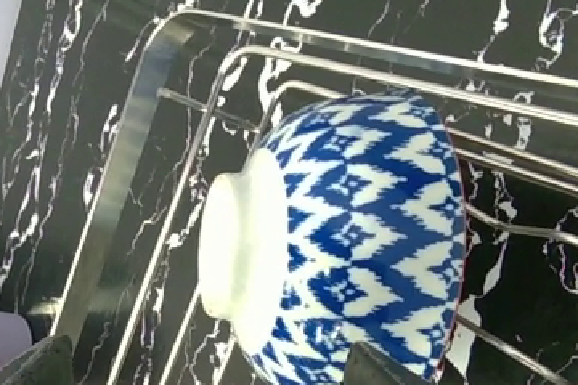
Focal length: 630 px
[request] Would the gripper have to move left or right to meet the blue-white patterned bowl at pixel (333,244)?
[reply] right
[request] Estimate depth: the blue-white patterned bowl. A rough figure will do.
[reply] 7 inches
